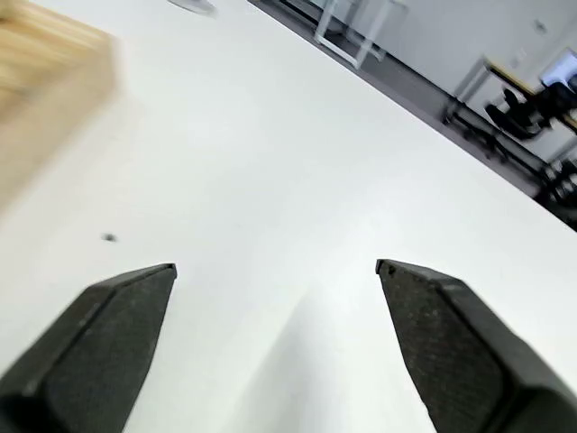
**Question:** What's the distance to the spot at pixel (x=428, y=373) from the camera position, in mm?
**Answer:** Depth: 69 millimetres.

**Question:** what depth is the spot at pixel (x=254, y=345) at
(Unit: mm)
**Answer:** Its depth is about 120 millimetres.

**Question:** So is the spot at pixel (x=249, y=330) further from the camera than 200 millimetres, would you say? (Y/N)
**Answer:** N

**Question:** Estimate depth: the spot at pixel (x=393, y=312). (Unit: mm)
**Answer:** The camera is 92 millimetres from the spot at pixel (x=393, y=312).

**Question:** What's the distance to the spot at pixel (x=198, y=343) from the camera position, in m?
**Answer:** I'd estimate 0.112 metres.

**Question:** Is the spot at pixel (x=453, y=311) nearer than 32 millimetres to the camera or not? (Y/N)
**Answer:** N

